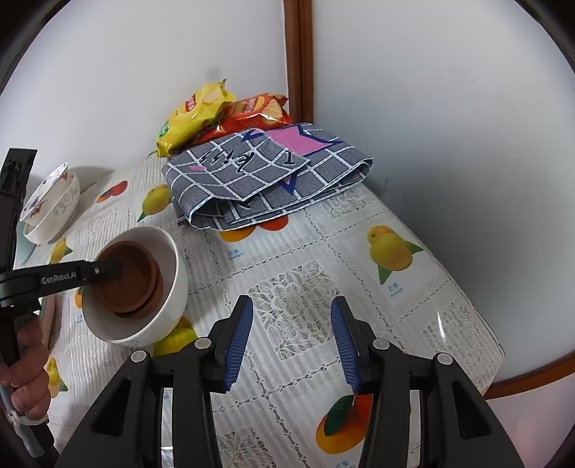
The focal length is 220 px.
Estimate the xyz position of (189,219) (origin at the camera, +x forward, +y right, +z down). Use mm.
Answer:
(201, -101, -25)

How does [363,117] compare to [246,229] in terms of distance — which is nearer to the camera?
[246,229]

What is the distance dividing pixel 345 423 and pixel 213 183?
288mm

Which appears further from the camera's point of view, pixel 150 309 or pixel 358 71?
pixel 358 71

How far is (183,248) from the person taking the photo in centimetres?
24.5

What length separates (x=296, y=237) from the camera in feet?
0.821

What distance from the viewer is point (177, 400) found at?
45mm

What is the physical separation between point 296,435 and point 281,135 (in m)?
0.379

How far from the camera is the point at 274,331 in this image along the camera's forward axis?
187mm

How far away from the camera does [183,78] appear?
0.358 metres

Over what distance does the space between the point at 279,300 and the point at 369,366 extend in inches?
5.71

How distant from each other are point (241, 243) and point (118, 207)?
269 mm

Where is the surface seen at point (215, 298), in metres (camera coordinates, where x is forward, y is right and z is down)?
(0.208, -0.076, 0.053)

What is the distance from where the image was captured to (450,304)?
186 millimetres

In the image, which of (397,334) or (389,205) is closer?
(397,334)

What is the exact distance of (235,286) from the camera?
0.706 ft

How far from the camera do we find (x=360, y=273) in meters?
0.215

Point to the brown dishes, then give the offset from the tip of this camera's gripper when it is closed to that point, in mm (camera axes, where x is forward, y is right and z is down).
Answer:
(129, 277), offset (41, -157, -6)
